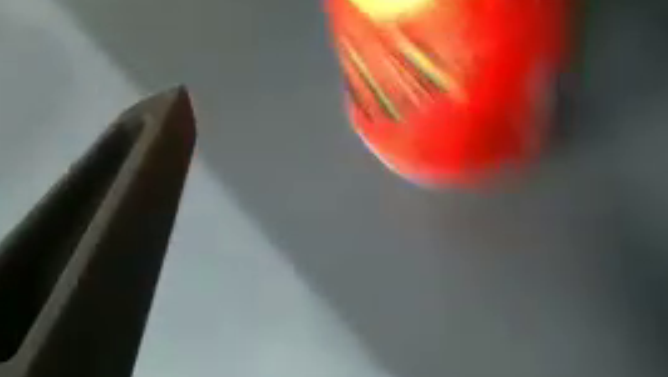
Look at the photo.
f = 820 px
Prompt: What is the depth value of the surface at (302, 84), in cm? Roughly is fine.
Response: About 30 centimetres from the camera.

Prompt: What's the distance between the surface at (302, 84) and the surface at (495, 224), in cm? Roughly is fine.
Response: Straight line: 9 centimetres.

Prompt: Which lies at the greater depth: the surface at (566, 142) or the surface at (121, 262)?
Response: I think the surface at (566, 142).

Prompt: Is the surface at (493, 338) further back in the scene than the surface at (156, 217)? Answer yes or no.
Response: Yes.

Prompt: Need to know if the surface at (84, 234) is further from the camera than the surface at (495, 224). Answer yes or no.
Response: No.

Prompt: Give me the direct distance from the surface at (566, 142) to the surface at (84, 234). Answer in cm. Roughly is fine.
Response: It's about 20 centimetres.

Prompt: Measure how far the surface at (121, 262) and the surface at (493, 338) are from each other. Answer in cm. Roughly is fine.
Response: ~17 centimetres

